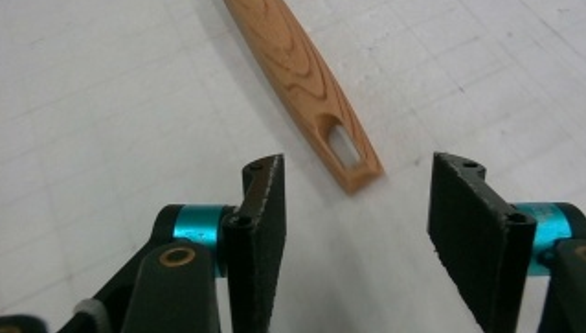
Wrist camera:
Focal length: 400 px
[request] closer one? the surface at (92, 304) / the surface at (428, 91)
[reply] surface at (92, 304)
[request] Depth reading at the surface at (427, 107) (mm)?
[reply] 161
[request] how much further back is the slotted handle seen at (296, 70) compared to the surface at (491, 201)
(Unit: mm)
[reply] 76
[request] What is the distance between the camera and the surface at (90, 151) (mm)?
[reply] 166
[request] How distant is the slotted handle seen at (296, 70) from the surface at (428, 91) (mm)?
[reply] 57
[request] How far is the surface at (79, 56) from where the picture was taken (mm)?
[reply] 190
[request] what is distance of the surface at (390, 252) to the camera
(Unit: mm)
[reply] 136
